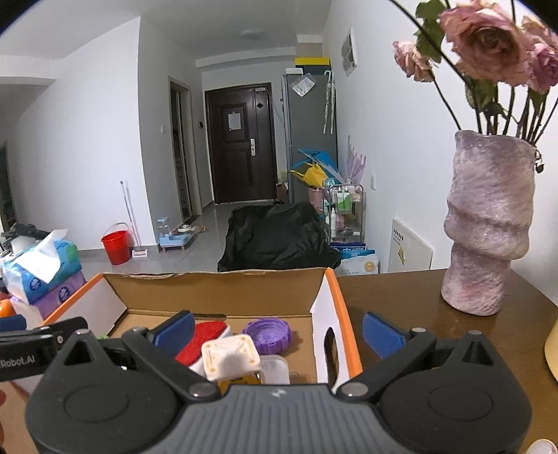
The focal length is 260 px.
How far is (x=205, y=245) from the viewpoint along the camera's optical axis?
2703 millimetres

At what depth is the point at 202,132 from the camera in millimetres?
3910

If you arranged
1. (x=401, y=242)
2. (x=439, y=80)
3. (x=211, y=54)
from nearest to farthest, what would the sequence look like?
(x=439, y=80)
(x=401, y=242)
(x=211, y=54)

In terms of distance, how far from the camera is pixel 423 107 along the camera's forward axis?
77.9 cm

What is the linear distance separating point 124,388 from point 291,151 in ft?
9.130

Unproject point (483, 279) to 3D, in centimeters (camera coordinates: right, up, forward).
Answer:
(26.4, -3.6, 26.0)

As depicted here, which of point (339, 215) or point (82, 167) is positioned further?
point (82, 167)

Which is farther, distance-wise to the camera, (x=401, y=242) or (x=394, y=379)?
(x=401, y=242)

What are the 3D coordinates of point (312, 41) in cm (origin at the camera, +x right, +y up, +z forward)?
(42.2, 276.5, 255.6)

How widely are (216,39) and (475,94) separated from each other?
13.021 feet

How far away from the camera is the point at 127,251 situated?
2.440 m

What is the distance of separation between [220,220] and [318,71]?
90.72 inches

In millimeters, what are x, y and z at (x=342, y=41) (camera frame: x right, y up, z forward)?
(539, 1806, 1630)

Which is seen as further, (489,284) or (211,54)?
(211,54)

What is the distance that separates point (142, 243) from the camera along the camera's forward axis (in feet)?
8.288

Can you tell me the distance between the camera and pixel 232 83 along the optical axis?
3704 millimetres

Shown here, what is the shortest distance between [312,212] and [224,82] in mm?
3727

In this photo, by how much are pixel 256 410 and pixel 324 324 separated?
219mm

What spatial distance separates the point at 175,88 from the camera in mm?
2888

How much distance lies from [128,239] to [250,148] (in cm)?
261.6

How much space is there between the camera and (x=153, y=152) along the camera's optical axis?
2.435m

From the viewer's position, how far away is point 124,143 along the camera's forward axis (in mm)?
2107

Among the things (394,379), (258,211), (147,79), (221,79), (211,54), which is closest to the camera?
(394,379)
